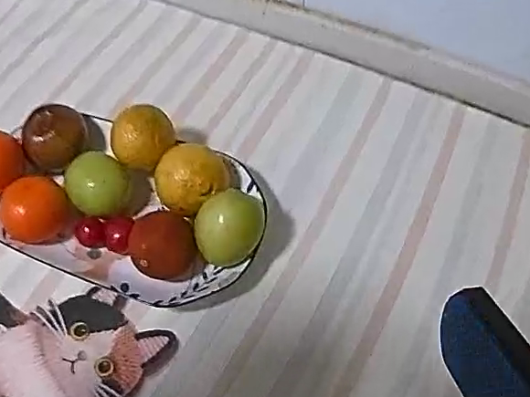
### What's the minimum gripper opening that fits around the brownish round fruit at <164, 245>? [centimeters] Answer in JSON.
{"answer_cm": 5.2}

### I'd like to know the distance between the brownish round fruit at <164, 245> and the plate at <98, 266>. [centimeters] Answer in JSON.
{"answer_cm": 7.6}

